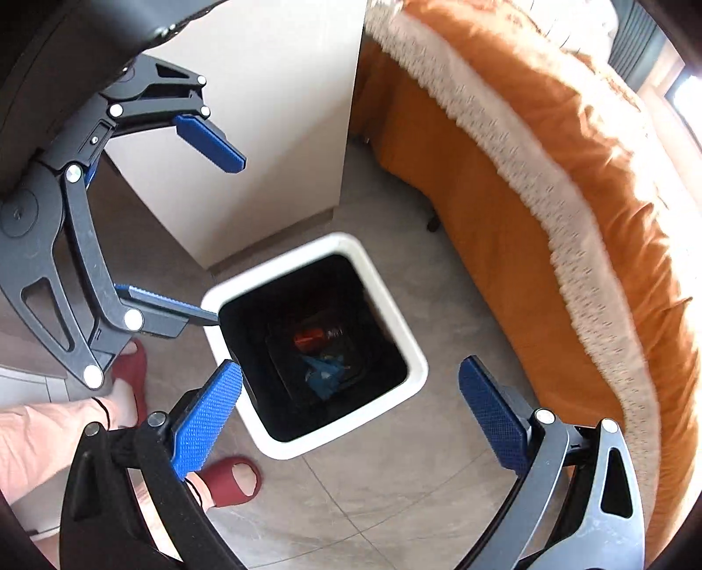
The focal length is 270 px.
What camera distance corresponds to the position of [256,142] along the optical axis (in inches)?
12.45

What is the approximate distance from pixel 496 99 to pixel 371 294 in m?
0.314

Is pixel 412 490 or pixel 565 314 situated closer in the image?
pixel 565 314

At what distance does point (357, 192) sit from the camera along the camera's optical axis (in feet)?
2.318

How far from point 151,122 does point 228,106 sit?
8.01 inches

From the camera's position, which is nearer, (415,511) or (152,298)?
(152,298)

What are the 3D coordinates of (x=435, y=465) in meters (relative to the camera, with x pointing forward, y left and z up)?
(0.505, -0.200, -0.412)

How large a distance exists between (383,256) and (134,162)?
55.7cm

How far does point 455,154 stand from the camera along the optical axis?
39.7 cm

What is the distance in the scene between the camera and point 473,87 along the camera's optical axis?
0.875 ft

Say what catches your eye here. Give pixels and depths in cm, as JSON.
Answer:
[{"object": "white cabinet", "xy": [263, 110], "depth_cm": 27.2}, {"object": "grey tiled floor", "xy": [373, 504], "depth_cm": 46.3}]

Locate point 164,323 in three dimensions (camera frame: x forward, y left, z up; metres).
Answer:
(0.091, 0.075, -0.015)

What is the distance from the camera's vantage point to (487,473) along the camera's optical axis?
1.649 ft

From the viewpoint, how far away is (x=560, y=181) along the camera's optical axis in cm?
23.3

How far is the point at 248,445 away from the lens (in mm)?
480

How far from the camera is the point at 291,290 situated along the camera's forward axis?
0.373 metres

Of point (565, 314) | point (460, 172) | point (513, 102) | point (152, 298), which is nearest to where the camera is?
point (152, 298)

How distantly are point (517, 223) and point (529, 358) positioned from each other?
28.0cm
